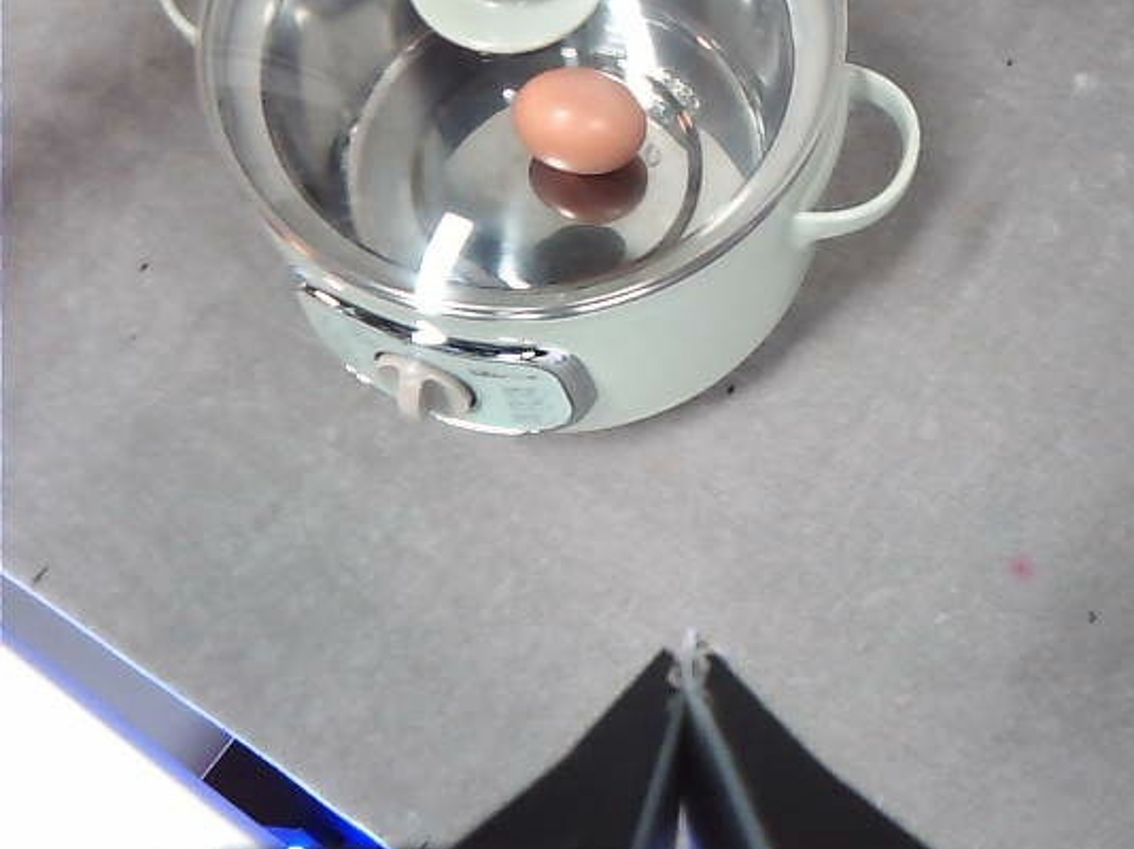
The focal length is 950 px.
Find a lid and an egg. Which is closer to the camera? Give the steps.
Lid: pixel (374, 141), depth ≈ 43.7 cm
Egg: pixel (578, 119), depth ≈ 37.1 cm
Compare the depths: 37.1 < 43.7
Closer to the camera: egg
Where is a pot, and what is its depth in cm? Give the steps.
Location: (512, 298)
Edges: (260, 206), (892, 206)
Size in pixels = 892 - 260 = 632 px
True size ≈ 22.8 cm
Depth = focal length * true size / size in pixels = 950 * 22.8 / 632 = 34.3 cm
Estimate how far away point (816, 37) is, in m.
0.36
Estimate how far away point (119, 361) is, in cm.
46.4
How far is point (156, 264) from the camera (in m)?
0.48
